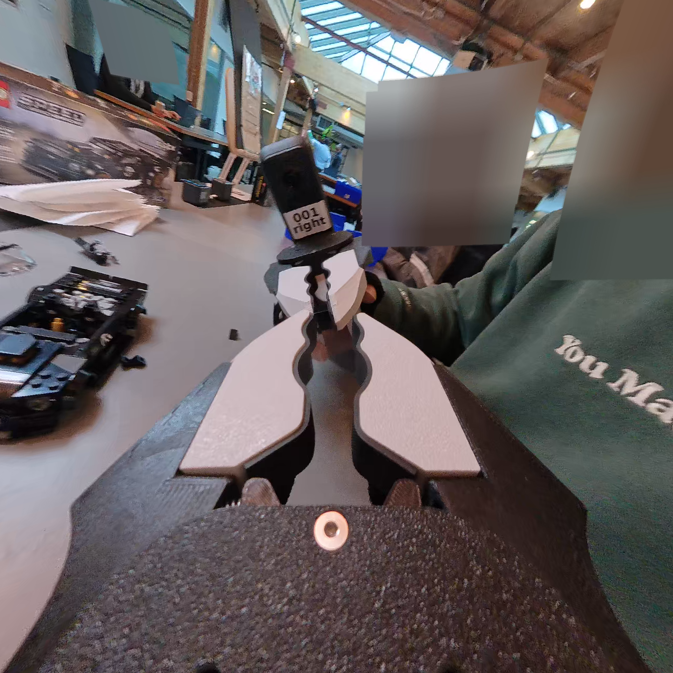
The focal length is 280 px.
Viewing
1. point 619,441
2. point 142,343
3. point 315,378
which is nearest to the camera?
point 619,441

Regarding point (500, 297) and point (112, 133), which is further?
point (112, 133)

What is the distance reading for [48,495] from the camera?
0.485 feet

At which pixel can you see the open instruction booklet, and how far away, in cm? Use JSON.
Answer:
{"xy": [83, 205], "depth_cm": 40.1}

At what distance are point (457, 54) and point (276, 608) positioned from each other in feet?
16.639

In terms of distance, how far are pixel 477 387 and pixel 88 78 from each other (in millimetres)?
4030

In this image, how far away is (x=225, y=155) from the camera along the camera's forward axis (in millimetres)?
3952

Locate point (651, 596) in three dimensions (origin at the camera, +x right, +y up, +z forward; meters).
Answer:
(0.156, -0.129, 0.140)

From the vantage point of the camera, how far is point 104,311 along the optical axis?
238 millimetres

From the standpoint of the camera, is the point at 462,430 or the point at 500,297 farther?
the point at 500,297

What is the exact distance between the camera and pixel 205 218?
0.661 meters

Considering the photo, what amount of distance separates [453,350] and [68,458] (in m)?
0.433

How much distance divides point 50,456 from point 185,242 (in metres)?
0.427

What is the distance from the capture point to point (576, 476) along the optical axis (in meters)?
0.188

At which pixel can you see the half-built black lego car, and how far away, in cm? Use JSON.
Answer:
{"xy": [54, 349], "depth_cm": 18.7}

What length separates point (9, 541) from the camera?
0.129m

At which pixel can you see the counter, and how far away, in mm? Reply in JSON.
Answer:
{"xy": [204, 284], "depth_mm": 398}

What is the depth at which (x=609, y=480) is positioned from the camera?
17.4cm

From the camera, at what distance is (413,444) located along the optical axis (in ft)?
0.225

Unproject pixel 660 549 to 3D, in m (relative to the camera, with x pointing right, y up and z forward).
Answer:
(0.166, -0.110, 0.145)
